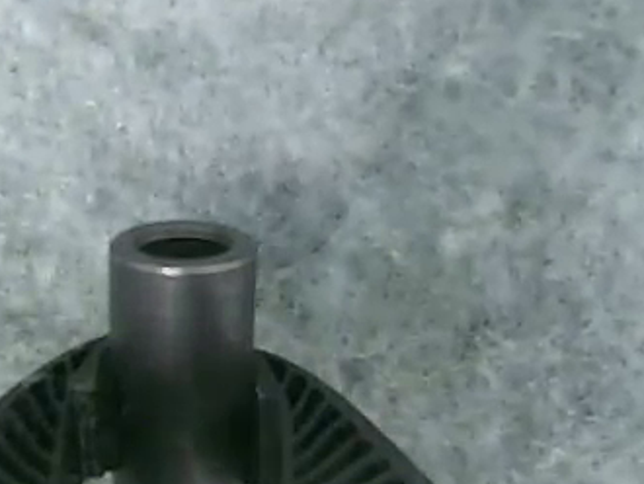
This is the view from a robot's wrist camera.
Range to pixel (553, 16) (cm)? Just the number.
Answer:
15.2
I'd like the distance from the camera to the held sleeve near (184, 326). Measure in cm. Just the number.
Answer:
10.9
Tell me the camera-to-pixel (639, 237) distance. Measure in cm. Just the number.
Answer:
15.5
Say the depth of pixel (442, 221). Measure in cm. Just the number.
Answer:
14.6
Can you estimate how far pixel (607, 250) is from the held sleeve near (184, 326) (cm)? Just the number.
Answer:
8.0
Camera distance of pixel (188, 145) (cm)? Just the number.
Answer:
13.7
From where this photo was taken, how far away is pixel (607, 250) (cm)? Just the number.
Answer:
15.4
